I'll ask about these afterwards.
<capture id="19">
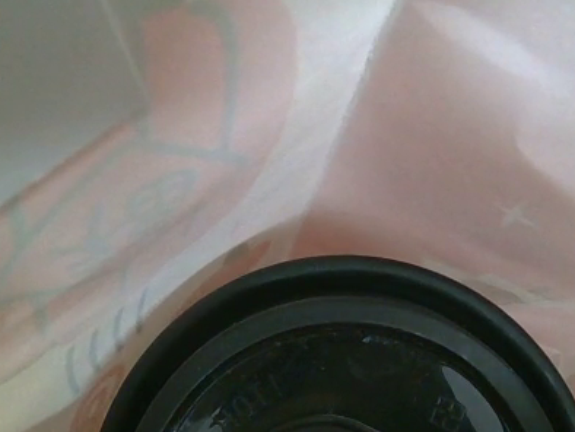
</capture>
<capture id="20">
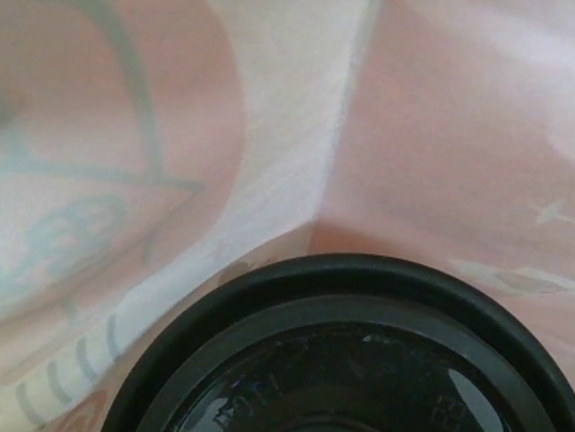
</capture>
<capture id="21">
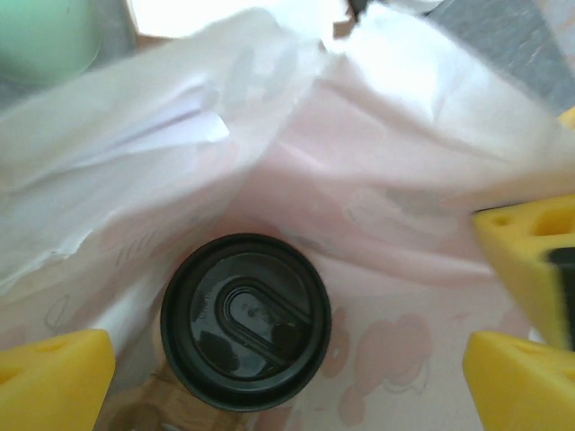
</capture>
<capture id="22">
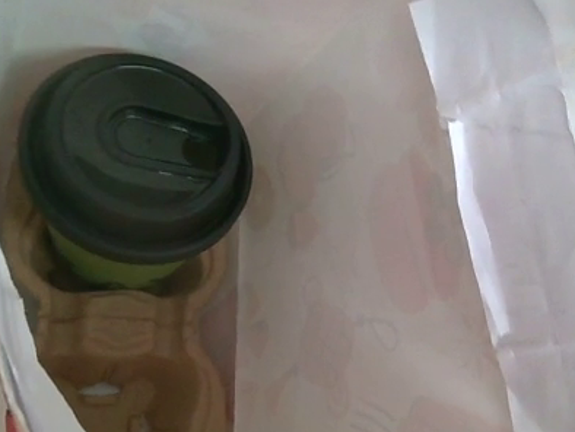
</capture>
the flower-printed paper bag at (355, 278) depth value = 220 millimetres
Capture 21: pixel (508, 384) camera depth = 77 millimetres
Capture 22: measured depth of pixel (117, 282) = 274 millimetres
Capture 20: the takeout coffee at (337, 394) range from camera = 86 millimetres
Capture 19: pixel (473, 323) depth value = 95 millimetres
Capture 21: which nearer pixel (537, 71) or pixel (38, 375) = Pixel (38, 375)
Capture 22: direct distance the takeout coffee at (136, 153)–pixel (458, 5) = 124 millimetres
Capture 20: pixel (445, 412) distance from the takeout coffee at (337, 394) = 17 millimetres
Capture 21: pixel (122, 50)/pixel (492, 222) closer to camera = Pixel (492, 222)
